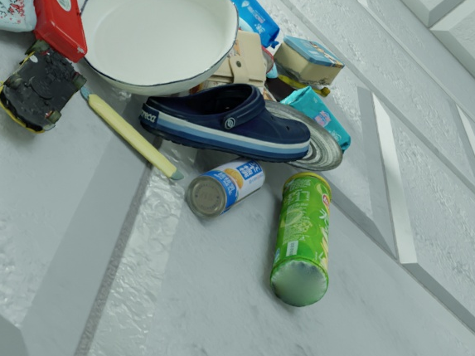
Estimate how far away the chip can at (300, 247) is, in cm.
100.2
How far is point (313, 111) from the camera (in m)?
1.26
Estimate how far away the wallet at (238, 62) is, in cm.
104.2
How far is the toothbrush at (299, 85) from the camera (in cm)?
150.3
